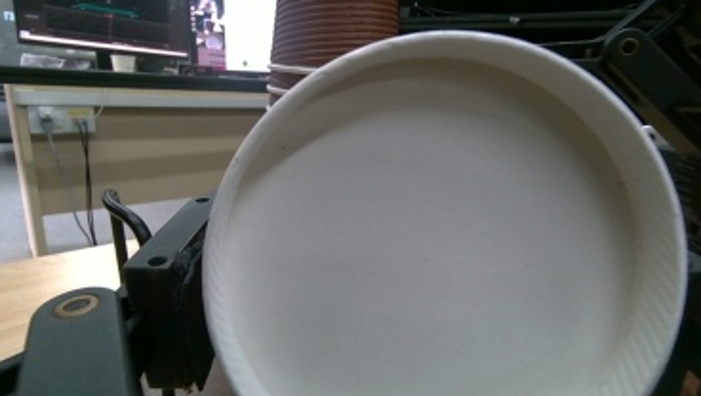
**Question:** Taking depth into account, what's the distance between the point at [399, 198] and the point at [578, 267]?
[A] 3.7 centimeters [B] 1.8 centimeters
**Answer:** A

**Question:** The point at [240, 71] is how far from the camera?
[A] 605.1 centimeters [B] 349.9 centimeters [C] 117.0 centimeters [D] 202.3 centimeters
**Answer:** D

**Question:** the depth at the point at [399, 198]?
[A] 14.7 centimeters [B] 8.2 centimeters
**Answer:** B

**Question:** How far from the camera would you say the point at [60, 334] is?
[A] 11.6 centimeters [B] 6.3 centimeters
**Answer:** B

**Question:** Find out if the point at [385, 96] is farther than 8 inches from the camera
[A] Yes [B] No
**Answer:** B

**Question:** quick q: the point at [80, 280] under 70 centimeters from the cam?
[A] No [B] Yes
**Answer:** B

